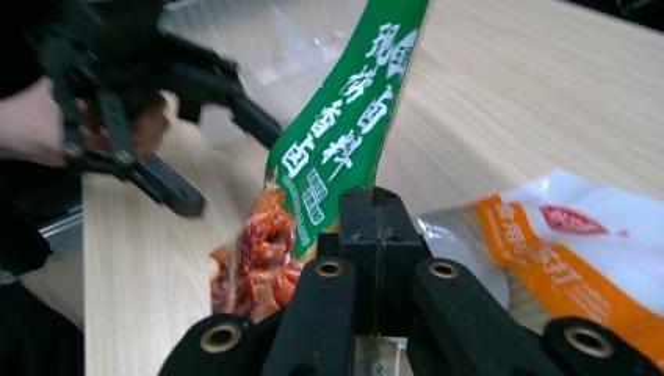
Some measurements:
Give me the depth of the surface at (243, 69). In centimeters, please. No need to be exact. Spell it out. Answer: Forty-two centimetres.
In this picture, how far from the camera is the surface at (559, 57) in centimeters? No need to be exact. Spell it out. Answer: Thirty-six centimetres.
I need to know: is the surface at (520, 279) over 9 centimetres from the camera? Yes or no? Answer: Yes.
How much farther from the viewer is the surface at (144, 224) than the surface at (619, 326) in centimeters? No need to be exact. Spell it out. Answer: Fourteen centimetres.
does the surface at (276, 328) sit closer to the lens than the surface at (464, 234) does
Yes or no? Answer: Yes.
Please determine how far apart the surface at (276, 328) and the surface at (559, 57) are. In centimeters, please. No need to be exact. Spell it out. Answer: Forty-three centimetres.
